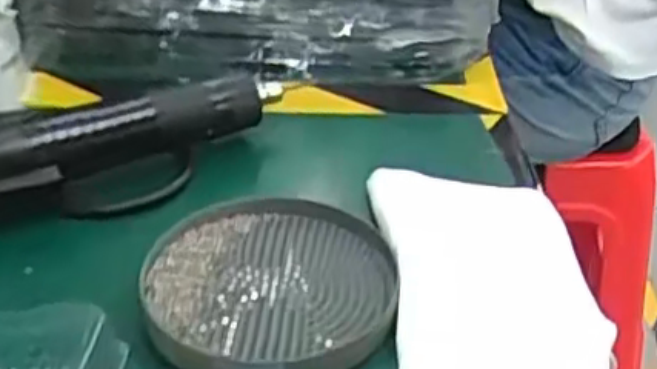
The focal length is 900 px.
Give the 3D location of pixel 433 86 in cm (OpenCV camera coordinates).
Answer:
(7.2, -6.7, 61.0)

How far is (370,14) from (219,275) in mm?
238

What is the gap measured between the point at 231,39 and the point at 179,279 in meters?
0.23

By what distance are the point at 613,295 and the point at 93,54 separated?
78.6 centimetres

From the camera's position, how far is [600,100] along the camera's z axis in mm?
957

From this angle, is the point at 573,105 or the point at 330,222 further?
the point at 573,105

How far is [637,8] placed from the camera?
35.60 inches

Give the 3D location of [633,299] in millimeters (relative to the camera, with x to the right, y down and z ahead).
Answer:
(405, 153, 1150)

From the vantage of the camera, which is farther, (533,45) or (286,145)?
(533,45)

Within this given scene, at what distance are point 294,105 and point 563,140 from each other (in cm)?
50.8

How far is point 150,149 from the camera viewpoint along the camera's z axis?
1.675ft

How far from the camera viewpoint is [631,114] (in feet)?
3.22

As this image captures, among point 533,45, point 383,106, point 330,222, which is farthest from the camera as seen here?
point 533,45

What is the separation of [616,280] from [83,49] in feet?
2.56

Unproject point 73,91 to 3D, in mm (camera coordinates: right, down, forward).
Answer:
(-156, -58, 593)

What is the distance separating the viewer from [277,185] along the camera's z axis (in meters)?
0.60

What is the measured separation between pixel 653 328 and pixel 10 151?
1.25m

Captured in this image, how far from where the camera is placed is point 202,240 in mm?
449

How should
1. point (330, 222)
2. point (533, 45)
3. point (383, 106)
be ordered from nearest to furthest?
point (330, 222)
point (383, 106)
point (533, 45)

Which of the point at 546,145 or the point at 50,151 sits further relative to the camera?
the point at 546,145

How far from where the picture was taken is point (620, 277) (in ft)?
3.73

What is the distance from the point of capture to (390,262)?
443 mm

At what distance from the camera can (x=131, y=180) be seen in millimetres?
502
